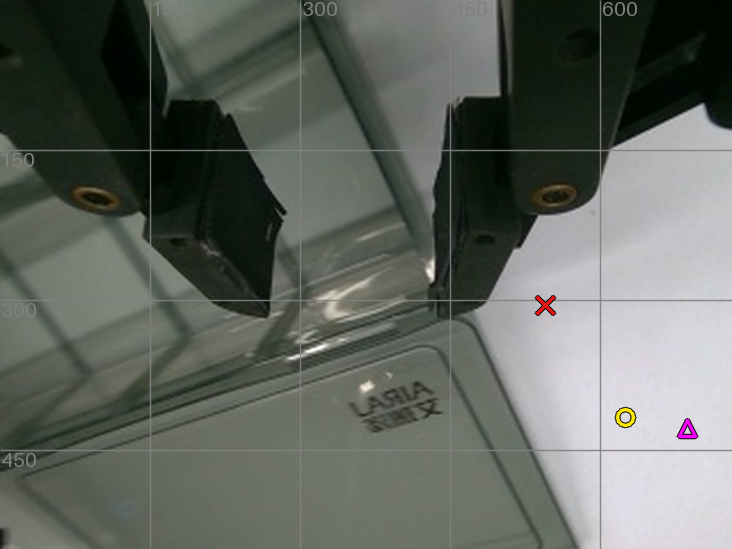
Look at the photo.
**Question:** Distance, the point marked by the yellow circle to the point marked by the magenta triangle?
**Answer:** Approx. 0.02 metres.

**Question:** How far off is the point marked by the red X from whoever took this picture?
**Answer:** Approx. 0.15 metres.

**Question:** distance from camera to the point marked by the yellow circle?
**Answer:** Approx. 0.16 metres.

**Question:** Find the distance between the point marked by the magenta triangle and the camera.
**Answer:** Approx. 0.16 metres.

